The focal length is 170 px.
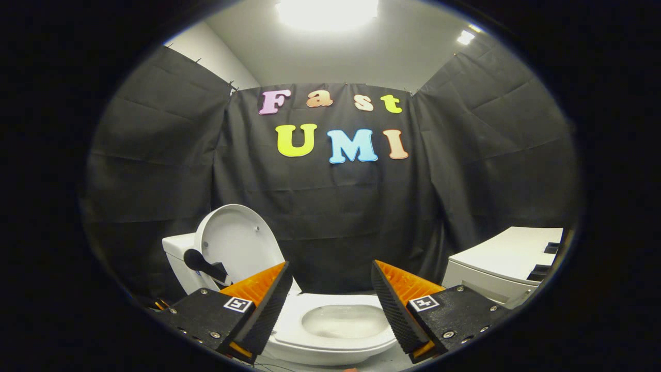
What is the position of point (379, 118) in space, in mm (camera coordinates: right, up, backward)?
(357, 715, -1250)

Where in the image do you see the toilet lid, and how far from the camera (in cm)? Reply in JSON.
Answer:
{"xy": [235, 246], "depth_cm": 37.5}

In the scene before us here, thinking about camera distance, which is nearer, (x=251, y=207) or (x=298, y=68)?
(x=251, y=207)

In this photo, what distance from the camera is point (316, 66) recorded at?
1.787 metres

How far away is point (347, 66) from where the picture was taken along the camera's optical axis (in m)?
1.753

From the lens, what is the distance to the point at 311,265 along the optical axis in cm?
103.2

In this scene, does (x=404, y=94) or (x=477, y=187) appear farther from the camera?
(x=404, y=94)

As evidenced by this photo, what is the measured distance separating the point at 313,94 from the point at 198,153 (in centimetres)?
107.3

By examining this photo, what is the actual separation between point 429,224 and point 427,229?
4.7 cm

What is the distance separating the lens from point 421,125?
3.919 feet

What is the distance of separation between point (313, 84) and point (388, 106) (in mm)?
718

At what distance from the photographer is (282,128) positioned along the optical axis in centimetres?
114.3

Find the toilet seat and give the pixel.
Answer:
(331, 343)

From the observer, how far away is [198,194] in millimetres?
813

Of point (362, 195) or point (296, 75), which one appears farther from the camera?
point (296, 75)

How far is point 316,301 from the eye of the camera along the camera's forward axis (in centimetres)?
42.0

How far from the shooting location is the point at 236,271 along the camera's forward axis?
34.1 centimetres

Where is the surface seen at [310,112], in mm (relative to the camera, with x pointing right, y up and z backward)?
(-211, 737, -1207)

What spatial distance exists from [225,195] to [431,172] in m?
1.451
